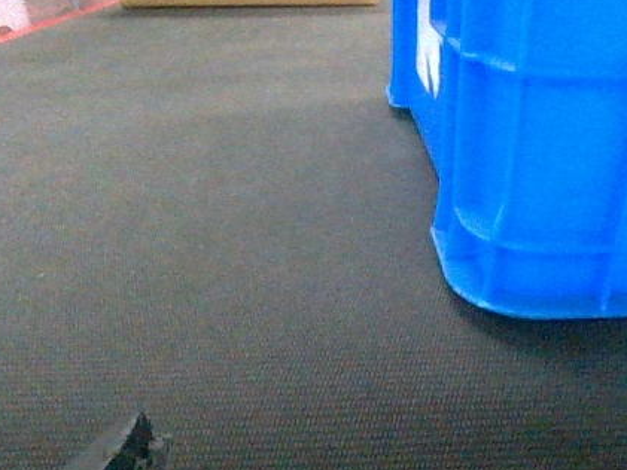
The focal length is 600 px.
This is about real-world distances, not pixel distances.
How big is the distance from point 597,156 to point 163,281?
178 mm

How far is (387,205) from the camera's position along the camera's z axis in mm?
316

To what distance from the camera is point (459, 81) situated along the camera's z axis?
0.190 metres

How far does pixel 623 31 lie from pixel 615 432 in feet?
0.391

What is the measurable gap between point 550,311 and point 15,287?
217 mm

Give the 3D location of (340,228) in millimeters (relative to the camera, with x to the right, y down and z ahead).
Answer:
(13, -3, 297)

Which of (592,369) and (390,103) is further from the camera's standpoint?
(390,103)

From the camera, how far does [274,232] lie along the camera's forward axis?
0.302 m

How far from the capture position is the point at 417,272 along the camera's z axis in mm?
253

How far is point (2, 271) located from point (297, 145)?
20.5 cm

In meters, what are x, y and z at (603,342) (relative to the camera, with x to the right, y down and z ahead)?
(0.103, 0.038, 0.204)

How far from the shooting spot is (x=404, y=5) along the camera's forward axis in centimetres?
38.3

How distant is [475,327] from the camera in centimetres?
21.6

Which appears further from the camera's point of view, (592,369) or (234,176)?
(234,176)

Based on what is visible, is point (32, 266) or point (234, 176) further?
point (234, 176)

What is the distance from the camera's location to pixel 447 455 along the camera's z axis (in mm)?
181

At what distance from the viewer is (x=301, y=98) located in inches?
20.79

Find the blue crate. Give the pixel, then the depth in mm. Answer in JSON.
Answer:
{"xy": [624, 115], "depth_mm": 176}

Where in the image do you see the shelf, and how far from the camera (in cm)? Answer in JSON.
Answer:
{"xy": [209, 307], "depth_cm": 24.4}
